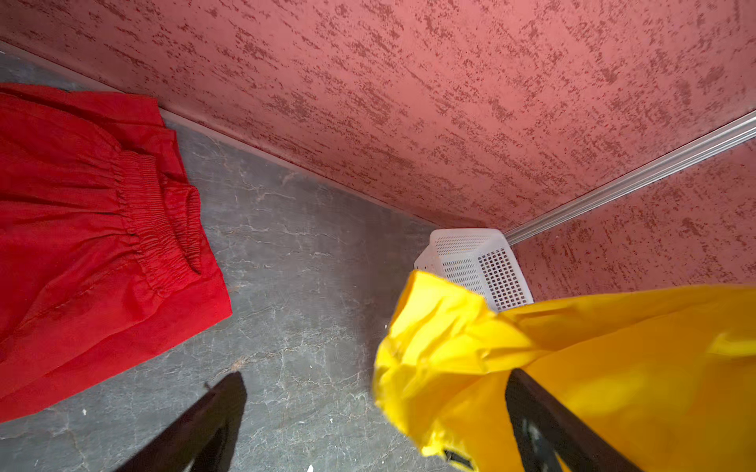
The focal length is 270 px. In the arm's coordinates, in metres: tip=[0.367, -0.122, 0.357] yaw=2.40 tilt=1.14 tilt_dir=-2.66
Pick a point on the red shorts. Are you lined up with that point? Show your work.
Red shorts: pixel (111, 279)
Where the gripper would land, going straight down: (208, 407)
Offset right in the image ≈ -0.132 m
Offset up in the image ≈ 0.108 m
Image right, in the arm's axes = (cos(yaw), sin(yaw)) = (cos(2.40), sin(2.40)) = (-0.737, 0.675)
Image up, in the arm's axes = (-sin(yaw), cos(yaw)) = (-0.675, -0.737)
Move = offset right × image right + offset up × image up = -0.132 × (-0.737, 0.675) + 0.108 × (-0.675, -0.737) = (0.024, -0.169) m
Target = tip + move = (0.367, -0.122) + (0.024, -0.169) = (0.391, -0.291) m
Length of the move = √(0.024² + (-0.169)²) = 0.171 m
Lined up (within 0.02 m)? 0.171 ≥ 0.02, so no
